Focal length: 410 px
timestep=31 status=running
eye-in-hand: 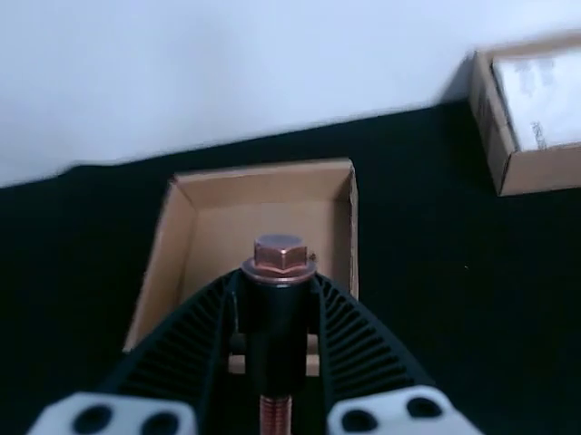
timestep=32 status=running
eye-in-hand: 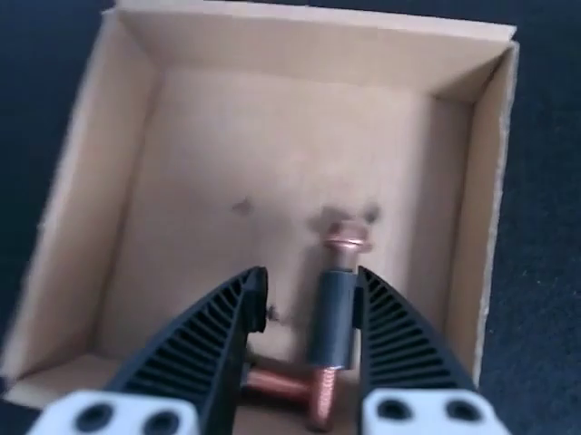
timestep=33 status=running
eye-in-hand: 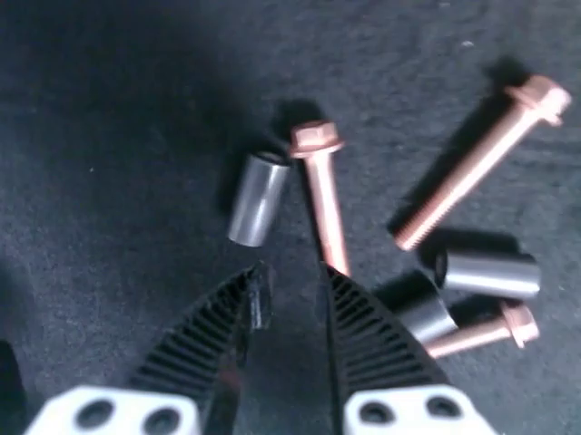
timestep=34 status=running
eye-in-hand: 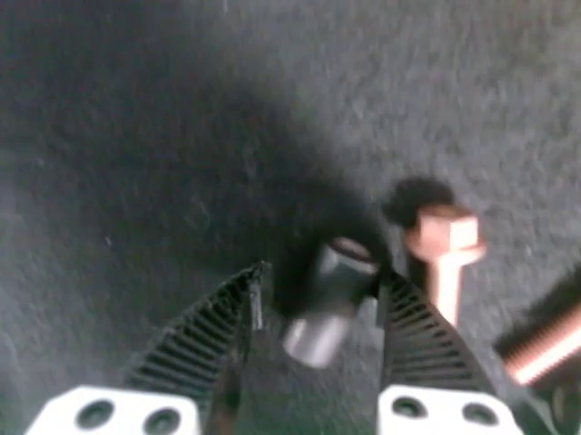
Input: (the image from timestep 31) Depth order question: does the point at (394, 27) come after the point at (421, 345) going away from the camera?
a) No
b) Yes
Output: b)
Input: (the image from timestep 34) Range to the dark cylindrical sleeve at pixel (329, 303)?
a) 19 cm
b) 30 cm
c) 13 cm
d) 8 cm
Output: c)
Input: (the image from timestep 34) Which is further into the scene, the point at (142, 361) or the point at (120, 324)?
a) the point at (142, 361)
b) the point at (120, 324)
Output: b)
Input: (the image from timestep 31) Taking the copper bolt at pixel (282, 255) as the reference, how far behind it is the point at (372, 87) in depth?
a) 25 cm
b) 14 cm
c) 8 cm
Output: a)
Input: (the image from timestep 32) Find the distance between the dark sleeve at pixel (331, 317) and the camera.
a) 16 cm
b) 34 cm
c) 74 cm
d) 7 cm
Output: a)
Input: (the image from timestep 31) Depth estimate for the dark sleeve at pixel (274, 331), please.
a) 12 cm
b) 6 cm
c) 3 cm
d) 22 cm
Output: a)
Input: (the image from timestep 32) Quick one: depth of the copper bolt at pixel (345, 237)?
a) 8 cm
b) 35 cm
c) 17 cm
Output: c)
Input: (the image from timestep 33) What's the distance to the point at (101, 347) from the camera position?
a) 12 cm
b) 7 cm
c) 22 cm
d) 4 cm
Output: c)
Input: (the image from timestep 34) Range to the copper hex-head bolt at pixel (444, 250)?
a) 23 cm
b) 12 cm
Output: b)
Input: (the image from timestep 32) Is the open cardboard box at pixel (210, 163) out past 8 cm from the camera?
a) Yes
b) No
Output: a)
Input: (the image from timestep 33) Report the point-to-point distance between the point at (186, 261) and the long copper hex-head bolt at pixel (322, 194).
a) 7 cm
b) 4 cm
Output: a)
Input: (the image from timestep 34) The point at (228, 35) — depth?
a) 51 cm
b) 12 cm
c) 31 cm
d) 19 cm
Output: b)
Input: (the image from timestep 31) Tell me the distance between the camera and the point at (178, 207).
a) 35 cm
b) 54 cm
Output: a)
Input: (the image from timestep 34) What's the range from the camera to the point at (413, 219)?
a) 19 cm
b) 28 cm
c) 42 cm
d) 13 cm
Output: d)
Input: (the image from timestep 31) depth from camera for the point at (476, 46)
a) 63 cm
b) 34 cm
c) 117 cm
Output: b)
